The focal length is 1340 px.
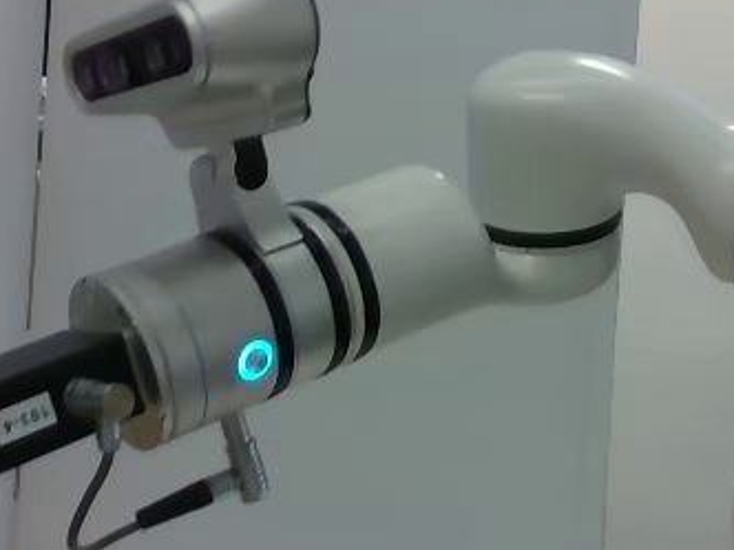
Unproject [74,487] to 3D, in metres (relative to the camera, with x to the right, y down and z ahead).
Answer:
(-0.197, 0.143, 0.898)

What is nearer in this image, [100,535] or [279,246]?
[279,246]

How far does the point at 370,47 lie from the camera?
88.5 cm

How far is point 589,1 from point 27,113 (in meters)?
0.375

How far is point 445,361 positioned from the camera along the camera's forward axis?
863 mm

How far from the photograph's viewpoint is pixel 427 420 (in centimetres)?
86.2

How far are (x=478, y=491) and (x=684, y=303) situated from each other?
61.60 inches

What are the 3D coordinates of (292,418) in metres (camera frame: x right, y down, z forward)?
(-0.048, 0.094, 0.876)

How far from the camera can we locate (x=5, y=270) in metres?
0.879

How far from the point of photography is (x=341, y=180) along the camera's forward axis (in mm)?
882

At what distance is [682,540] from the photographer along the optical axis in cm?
231.5

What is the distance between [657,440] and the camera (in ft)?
7.664

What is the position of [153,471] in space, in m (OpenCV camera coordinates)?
(-0.142, 0.131, 0.890)

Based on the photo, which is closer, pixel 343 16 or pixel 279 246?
pixel 279 246

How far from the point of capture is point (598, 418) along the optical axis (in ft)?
2.774

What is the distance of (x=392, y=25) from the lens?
88.4cm

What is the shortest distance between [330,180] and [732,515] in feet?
5.115

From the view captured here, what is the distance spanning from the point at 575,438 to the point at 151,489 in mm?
281

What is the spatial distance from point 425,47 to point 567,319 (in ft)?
0.650

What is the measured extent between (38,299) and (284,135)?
202 millimetres
